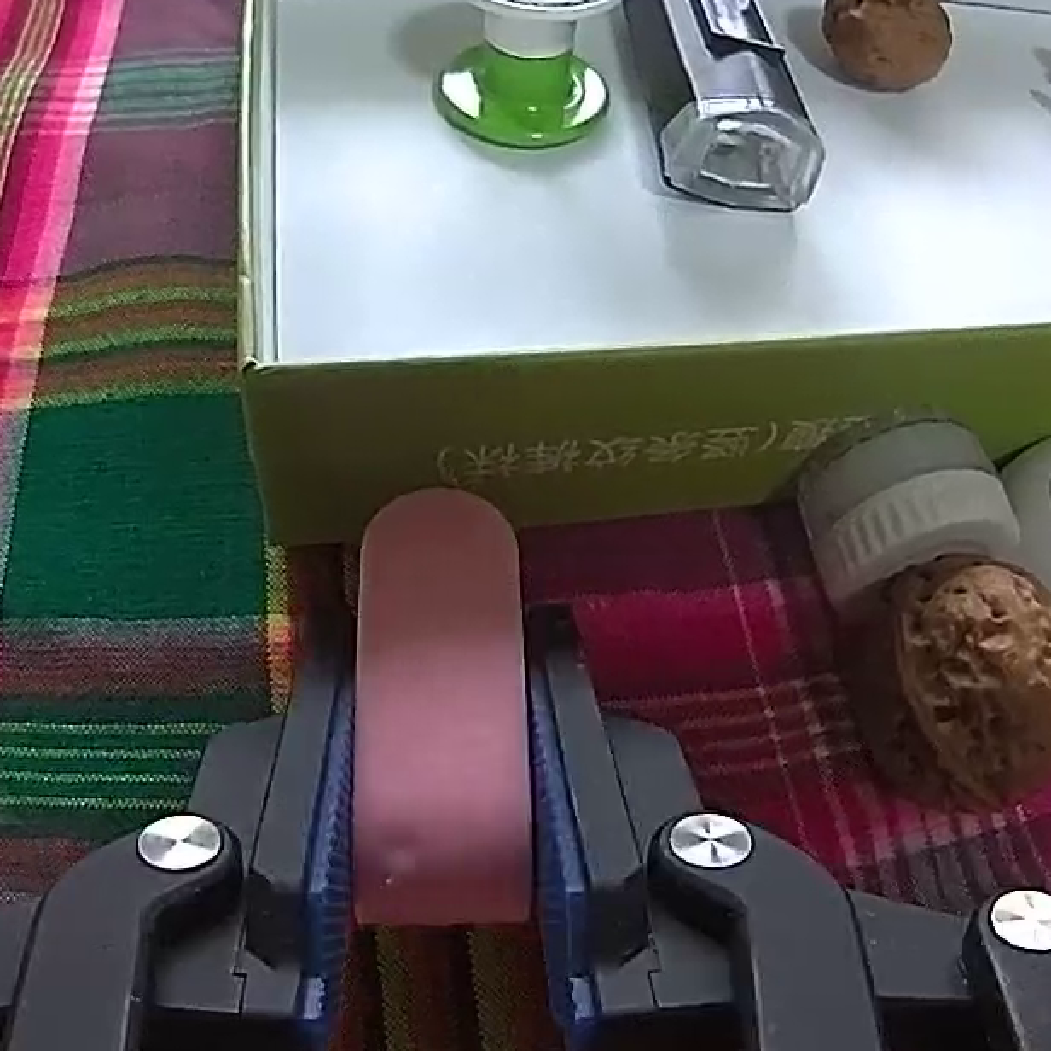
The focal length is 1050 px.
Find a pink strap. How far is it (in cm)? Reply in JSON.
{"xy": [441, 702], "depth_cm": 10.3}
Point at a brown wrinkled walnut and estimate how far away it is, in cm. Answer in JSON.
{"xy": [886, 31], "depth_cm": 20.1}
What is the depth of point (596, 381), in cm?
11.6
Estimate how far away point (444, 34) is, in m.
0.22
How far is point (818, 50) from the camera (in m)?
0.22
